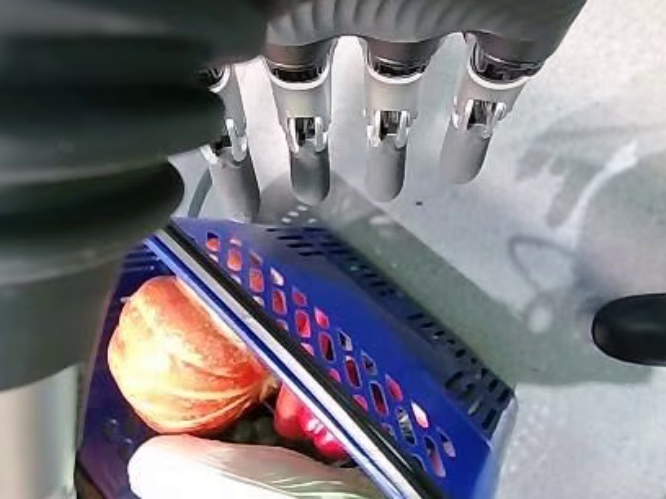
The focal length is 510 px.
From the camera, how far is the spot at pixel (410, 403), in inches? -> 15.1in.
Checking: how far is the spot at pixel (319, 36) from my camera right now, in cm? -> 10.2cm.
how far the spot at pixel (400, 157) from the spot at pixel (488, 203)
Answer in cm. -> 47.3cm.
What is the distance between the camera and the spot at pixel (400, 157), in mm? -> 183mm.
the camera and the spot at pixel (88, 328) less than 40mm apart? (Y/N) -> N.
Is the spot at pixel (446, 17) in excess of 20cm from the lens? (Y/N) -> N.
